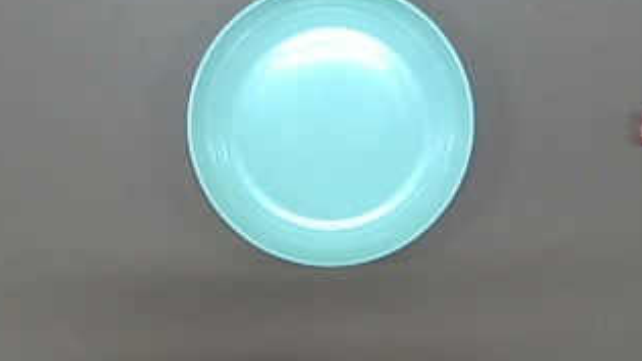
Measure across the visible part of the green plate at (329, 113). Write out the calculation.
True size ≈ 19.7 cm
Edge pixels: (188, 123), (473, 123)
Apparent size = 473 - 188 = 285 px
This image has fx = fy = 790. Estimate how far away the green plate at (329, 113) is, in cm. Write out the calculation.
Depth = focal length · true size / apparent size = 790 · 19.7 / 285 = 54.6 cm
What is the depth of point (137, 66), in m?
0.569
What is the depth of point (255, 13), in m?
0.542
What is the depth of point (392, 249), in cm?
55.5
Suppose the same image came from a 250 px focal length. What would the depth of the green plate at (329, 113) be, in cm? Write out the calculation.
Depth = focal length · true size / apparent size = 250 · 19.7 / 285 = 17.3 cm
